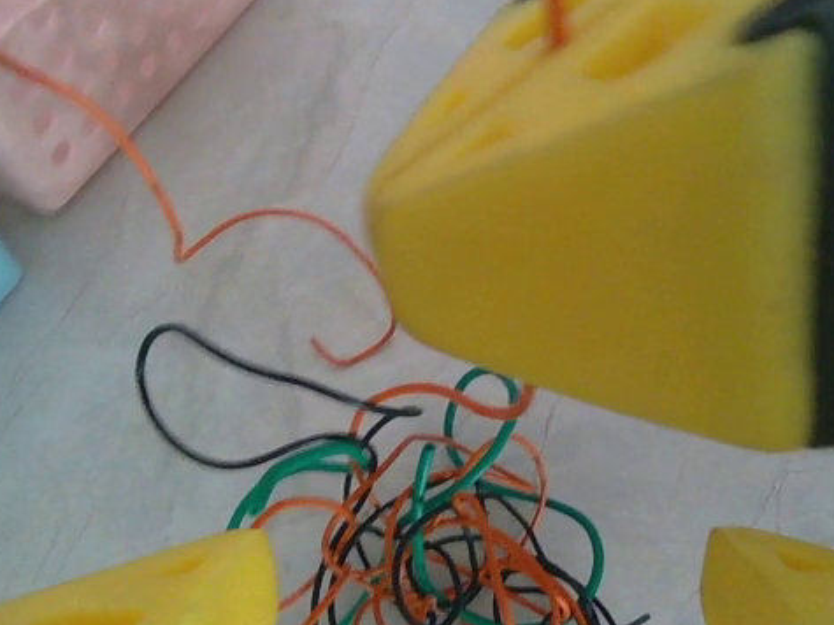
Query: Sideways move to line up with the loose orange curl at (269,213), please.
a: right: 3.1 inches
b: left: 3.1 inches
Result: b
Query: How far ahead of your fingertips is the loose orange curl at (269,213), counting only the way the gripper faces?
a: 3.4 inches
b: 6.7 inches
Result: b
